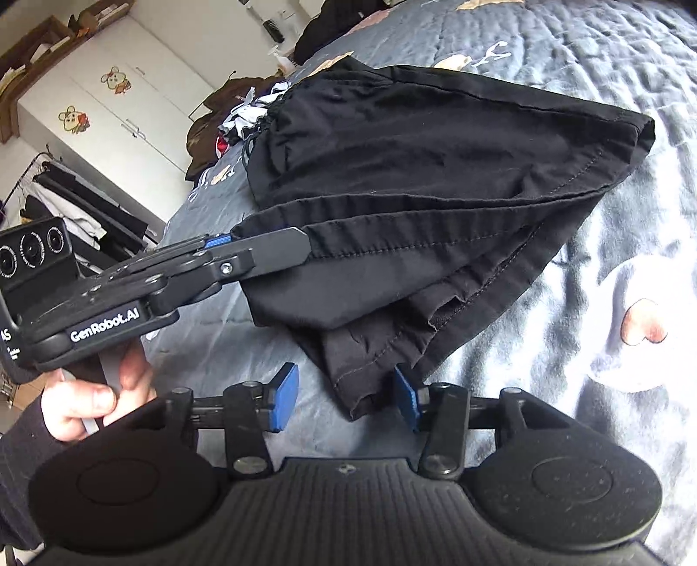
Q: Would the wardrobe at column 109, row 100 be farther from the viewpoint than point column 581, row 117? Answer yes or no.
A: Yes
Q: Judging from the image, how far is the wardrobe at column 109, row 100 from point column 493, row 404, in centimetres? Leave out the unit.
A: 243.9
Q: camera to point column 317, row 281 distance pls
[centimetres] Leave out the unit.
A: 15.0
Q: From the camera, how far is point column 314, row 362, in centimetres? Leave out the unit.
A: 19.2
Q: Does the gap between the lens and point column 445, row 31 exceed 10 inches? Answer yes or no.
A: Yes
